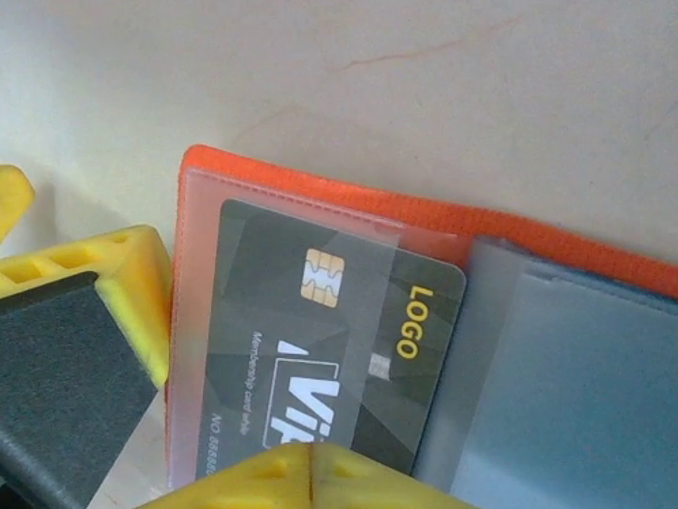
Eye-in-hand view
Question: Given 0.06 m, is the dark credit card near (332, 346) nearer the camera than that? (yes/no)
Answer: no

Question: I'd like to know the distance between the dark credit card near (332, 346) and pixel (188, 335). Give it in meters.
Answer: approximately 0.037 m

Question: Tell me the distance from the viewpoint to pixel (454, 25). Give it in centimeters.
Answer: approximately 10.1 cm

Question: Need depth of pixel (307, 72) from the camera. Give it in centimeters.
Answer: approximately 12.2 cm

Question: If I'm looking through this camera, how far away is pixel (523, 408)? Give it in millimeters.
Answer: approximately 95 mm

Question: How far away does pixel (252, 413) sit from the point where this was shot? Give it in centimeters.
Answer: approximately 11.7 cm

